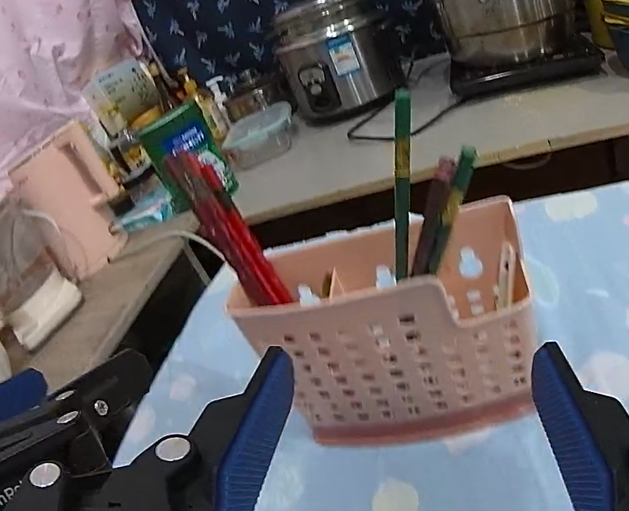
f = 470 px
[request] Given the spot at x=245, y=1 and the spot at x=47, y=24, return the one farther from the camera.
[reply] the spot at x=245, y=1
[request] The spot at x=74, y=301 to the spot at x=360, y=179, how far?
[reply] 492 mm
[request] camera to the spot at x=360, y=179 distance pls
[reply] 679 mm
[request] How far away from the viewer does the spot at x=349, y=107 sit?
[reply] 907 mm
[request] What's the distance from my viewpoint to the spot at x=74, y=301?
[reply] 683 mm
